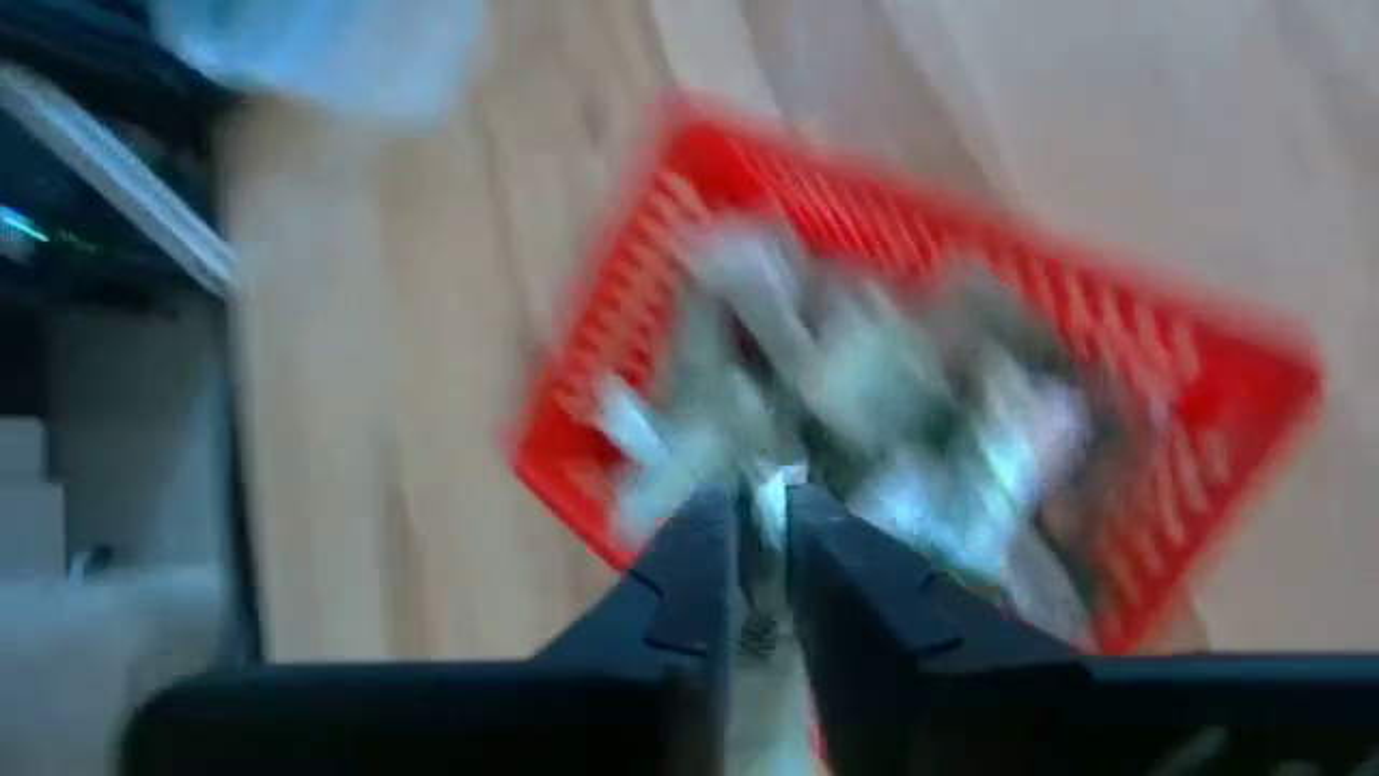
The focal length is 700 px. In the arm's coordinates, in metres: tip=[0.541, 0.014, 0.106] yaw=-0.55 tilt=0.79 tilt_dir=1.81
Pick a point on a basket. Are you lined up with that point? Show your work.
Basket: pixel (906, 432)
Spot straight below the gripper: (899, 508)
Error right in the image ≈ 0.000 m
Error up in the image ≈ 0.017 m
Image right, in the arm's axes = (cos(yaw), sin(yaw)) = (cos(-0.55), sin(-0.55)) = (0.853, -0.523)
Image up, in the arm's axes = (-sin(yaw), cos(yaw)) = (0.523, 0.853)
Move = error right · image right + error up · image up = 0.000 · (0.853, -0.523) + 0.017 · (0.523, 0.853) = (0.009, 0.015) m
Goal = tip + move = (0.541, 0.014) + (0.009, 0.015) = (0.550, 0.029) m
Length of the move = √(0.009² + 0.015²) = 0.017 m
Lined up (within 0.02 m)? 0.017 < 0.02, so yes
